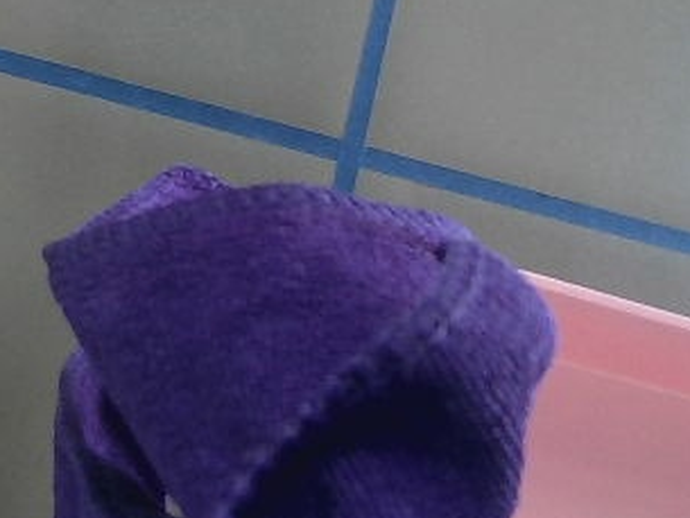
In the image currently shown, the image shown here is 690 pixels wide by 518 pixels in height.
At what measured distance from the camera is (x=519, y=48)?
0.480 m

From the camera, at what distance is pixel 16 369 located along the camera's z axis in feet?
1.347

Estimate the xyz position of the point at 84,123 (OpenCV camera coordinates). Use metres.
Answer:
(-0.109, -0.057, 0.428)

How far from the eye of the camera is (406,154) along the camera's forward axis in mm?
461

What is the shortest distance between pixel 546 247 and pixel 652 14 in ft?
0.416

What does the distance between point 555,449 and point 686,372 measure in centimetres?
6.2

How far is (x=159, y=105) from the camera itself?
437 millimetres

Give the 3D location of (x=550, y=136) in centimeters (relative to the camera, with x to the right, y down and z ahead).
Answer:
(9.2, -5.5, 47.9)

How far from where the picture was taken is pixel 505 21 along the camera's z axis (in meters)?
0.481

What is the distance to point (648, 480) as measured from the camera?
46.6 cm

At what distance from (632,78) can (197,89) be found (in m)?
0.202

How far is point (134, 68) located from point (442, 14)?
0.143 metres

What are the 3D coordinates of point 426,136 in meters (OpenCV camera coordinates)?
(0.036, -0.054, 0.465)

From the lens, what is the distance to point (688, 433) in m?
0.473

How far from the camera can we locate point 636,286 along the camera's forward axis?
479 mm

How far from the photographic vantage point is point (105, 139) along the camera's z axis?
430 millimetres

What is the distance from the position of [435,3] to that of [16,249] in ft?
0.707
